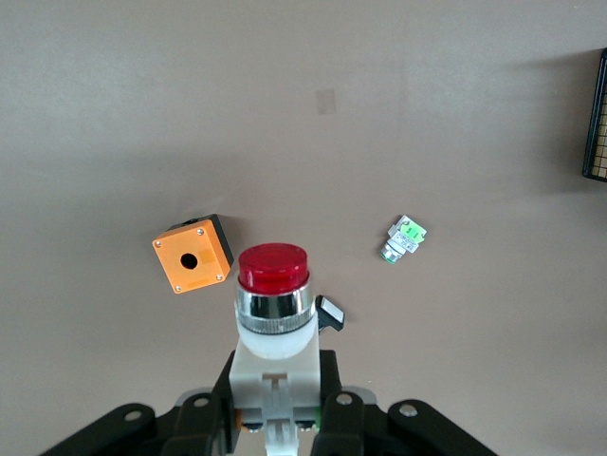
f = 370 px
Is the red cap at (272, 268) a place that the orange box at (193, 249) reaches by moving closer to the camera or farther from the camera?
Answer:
closer
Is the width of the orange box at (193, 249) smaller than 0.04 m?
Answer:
nope
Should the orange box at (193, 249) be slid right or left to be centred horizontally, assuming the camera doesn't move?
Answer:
right
